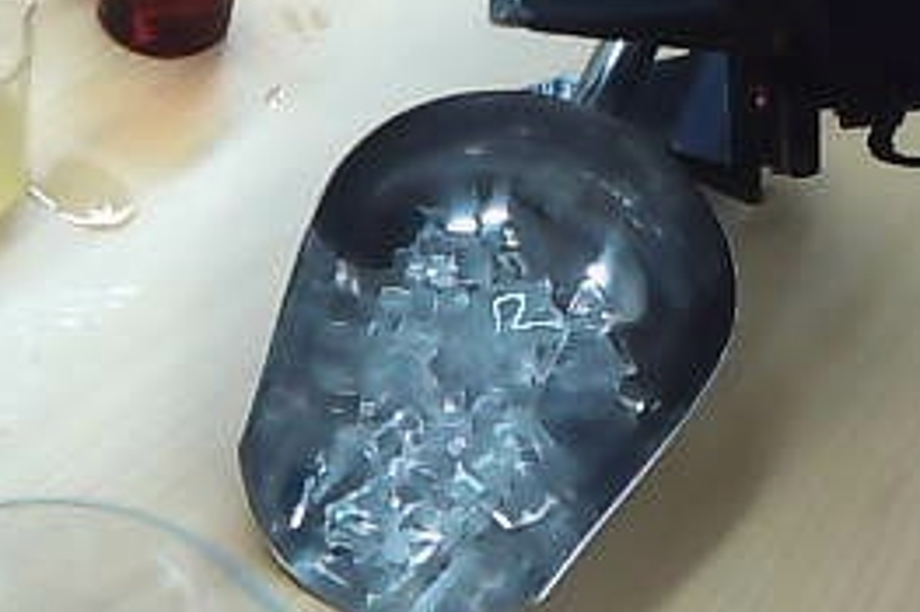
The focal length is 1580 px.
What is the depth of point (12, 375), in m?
0.457
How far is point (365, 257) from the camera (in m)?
0.465
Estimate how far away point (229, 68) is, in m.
0.572
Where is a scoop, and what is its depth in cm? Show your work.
Pixel: (505, 326)
Edges: (306, 236), (681, 424)
Apparent span = sqrt((681 - 306)**2 + (424 - 236)**2) = 419 px
Real span ~ 11.8 cm
Depth = focal length * real span / apparent span = 1580 * 11.8 / 419 = 44.5 cm
